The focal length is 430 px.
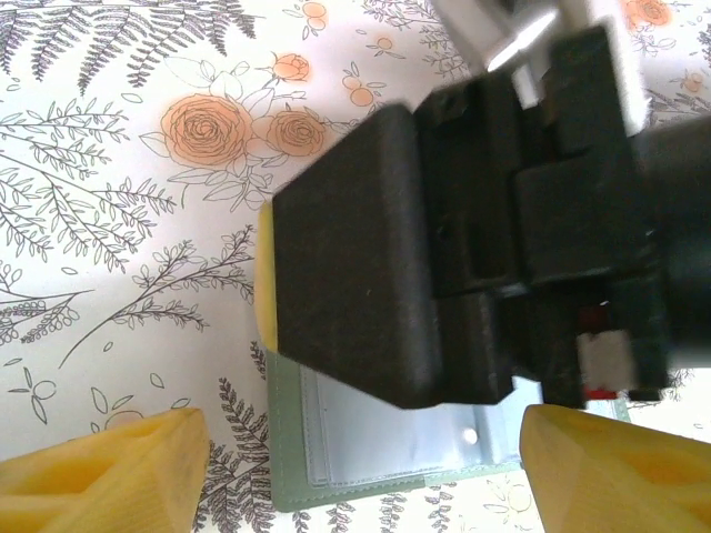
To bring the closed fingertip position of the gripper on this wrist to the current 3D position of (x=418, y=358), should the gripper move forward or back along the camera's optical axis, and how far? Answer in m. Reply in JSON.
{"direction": "back", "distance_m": 0.017}

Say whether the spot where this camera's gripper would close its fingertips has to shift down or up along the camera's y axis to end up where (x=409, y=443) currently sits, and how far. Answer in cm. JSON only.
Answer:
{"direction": "down", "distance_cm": 3.6}

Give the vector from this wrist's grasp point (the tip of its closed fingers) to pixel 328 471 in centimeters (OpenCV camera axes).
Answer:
(-1.4, 4.3, 6.9)

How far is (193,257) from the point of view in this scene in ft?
0.584

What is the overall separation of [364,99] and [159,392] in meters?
0.168

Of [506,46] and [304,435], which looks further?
[304,435]

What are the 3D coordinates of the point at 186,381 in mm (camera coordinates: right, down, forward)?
(-65, 43, 162)

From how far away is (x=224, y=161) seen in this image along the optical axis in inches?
7.70

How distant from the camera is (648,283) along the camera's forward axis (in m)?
0.066

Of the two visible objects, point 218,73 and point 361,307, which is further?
point 218,73

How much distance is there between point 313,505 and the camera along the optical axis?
0.517 feet

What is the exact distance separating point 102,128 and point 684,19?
39.9cm

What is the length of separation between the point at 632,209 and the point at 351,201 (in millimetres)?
48

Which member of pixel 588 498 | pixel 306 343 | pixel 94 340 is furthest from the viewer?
pixel 94 340

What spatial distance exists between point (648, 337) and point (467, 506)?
13.4 cm

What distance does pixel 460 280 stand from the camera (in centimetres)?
7.9

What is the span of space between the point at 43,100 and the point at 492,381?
0.705ft

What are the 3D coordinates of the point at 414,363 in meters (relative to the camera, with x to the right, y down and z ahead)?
(0.010, 0.017, 0.076)

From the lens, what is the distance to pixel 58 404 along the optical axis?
15.0 centimetres

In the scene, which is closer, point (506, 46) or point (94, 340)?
point (506, 46)

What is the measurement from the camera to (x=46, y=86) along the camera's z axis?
18.8 centimetres

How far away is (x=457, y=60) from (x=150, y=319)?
0.702 ft

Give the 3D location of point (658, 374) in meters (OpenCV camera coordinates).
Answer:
(0.045, 0.016, 0.064)

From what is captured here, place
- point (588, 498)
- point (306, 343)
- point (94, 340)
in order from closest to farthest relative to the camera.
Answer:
point (588, 498), point (306, 343), point (94, 340)

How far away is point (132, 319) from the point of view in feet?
0.541

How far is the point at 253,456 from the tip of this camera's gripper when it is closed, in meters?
0.085

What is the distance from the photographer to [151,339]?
0.164 meters
